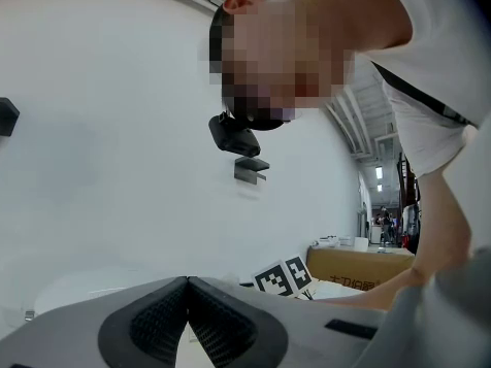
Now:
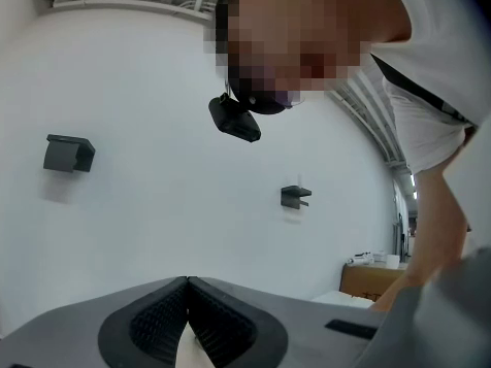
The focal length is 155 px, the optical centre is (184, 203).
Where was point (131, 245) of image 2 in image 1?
[48, 218]
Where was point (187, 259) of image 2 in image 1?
[114, 235]
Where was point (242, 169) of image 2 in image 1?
[188, 134]
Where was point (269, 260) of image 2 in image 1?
[220, 239]
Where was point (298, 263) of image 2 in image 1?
[256, 243]
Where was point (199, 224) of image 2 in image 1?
[129, 193]
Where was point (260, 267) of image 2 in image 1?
[209, 247]
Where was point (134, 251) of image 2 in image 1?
[51, 224]
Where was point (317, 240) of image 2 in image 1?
[277, 220]
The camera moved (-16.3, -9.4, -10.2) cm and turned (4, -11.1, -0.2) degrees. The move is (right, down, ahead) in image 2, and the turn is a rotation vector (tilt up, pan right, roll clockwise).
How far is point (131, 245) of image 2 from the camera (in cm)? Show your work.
Match in image 1: (48, 218)
Lens distortion: too large to triangulate
Depth ~ 62.7 cm
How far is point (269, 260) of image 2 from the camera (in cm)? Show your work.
Match in image 1: (220, 239)
Lens distortion: too large to triangulate
Depth ~ 77.3 cm
